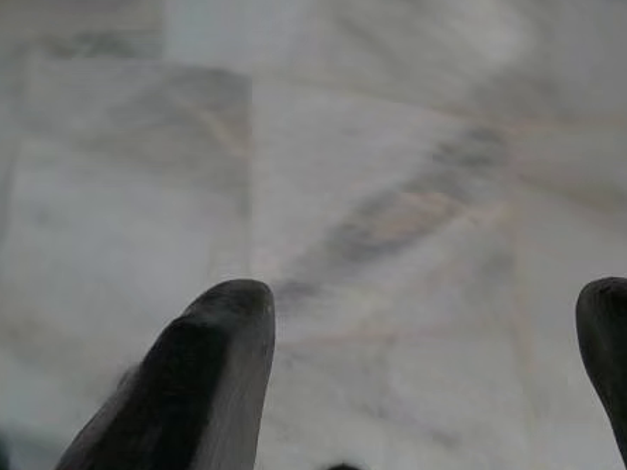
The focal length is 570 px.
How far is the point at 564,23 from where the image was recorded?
82.6 cm

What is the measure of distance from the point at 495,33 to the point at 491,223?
29.1cm

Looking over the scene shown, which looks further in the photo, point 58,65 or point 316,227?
point 58,65

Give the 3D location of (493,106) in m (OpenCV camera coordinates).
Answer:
(0.252, -0.180, 0.798)

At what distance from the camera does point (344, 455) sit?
63.7cm

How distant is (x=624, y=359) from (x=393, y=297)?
61.7cm

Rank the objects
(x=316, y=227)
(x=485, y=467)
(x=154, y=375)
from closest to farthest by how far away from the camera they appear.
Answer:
1. (x=154, y=375)
2. (x=485, y=467)
3. (x=316, y=227)

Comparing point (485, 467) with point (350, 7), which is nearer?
point (485, 467)

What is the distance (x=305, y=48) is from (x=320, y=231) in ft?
0.909

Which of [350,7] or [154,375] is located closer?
[154,375]

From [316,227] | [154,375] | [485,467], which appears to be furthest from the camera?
[316,227]

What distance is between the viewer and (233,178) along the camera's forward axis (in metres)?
0.773

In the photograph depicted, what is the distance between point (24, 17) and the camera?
0.871 metres

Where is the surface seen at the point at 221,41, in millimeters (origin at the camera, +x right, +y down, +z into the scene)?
(-130, -276, 835)

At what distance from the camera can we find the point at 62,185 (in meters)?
0.808

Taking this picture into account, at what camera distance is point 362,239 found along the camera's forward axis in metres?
0.721

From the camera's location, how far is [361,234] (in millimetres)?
724

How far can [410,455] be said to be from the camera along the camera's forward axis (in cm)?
63.0

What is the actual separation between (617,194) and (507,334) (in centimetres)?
26.8

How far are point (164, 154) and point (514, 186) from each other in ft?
1.562

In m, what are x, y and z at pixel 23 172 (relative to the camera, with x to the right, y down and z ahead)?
(-0.401, -0.086, 0.819)

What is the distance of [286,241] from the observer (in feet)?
2.392

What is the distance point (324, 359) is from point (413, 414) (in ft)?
0.391
